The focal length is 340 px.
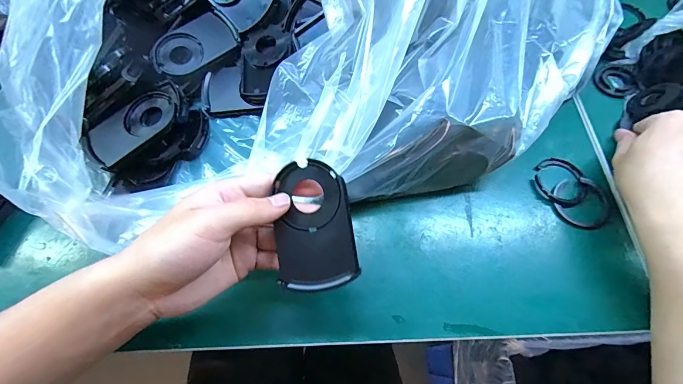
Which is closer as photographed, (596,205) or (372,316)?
(372,316)

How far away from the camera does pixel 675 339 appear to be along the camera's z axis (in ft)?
0.834

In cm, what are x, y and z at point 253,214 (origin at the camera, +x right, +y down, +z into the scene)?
(-5.8, 1.4, 22.2)

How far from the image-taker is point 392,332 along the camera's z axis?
287mm

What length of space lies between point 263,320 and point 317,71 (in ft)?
0.776

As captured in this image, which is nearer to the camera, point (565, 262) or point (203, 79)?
point (565, 262)

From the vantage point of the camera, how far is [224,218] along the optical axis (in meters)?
0.208

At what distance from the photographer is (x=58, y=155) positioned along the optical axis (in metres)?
0.303

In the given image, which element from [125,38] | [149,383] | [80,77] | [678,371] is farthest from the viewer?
[149,383]

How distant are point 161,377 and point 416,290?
1.209m

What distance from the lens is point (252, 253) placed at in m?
0.257

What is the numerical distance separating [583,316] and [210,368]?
20.66 inches

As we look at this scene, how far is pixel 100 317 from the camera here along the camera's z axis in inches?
8.24

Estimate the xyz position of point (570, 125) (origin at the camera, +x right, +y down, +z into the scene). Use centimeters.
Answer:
(24.8, -7.2, 36.9)

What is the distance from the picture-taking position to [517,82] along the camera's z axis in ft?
0.984

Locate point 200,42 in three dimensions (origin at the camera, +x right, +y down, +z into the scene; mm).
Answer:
(-156, -166, 379)

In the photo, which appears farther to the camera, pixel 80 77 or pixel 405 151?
pixel 80 77

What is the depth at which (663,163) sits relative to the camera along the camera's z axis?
273mm

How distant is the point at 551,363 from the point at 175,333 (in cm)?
66.8

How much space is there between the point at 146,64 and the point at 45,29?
83 millimetres

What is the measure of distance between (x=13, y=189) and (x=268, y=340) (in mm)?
231

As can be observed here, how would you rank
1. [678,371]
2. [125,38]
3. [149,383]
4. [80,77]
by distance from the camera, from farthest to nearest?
[149,383]
[125,38]
[80,77]
[678,371]

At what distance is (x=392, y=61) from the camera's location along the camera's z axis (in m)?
0.290
